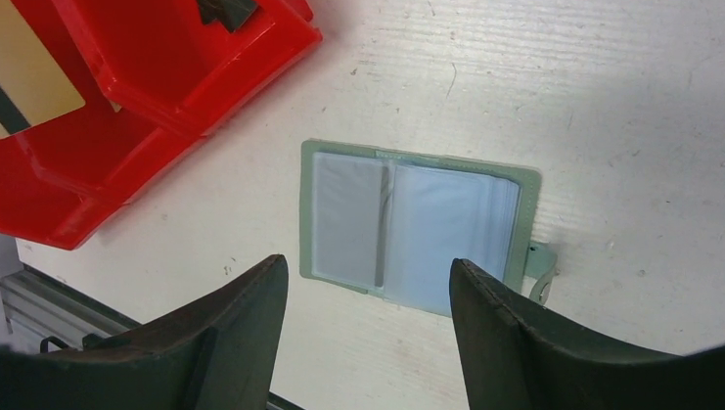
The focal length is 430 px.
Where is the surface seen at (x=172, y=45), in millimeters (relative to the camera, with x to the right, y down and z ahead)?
(-134, -113, 305)

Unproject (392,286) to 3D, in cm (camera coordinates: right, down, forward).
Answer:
(2.1, 5.7, 29.6)

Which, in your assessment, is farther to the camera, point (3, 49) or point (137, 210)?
point (137, 210)

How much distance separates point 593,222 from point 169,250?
1.190 feet

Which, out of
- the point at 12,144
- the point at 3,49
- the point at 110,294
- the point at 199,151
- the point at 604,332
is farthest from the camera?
the point at 110,294

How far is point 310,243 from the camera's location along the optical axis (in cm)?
32.2

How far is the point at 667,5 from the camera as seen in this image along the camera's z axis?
0.191 meters

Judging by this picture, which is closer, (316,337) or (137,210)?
(316,337)

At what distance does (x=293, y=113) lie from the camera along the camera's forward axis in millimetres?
305

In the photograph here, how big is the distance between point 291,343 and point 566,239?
9.40 inches

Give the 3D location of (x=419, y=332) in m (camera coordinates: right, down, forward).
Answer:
(0.040, 0.090, 0.298)

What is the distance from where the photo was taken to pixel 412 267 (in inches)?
11.16

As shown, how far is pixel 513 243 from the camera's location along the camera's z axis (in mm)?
247

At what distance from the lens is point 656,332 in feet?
0.739

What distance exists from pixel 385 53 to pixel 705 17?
16.0cm

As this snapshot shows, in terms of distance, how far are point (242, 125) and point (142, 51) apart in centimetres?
8.1

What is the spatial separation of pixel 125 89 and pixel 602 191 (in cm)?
28.6

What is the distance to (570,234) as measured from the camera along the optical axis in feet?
0.771

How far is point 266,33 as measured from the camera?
0.807 feet

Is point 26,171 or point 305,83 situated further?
point 26,171

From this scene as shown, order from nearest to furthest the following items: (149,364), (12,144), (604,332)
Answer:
(149,364) → (604,332) → (12,144)

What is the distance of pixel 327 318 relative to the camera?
1.102 feet

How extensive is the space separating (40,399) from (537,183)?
235 mm
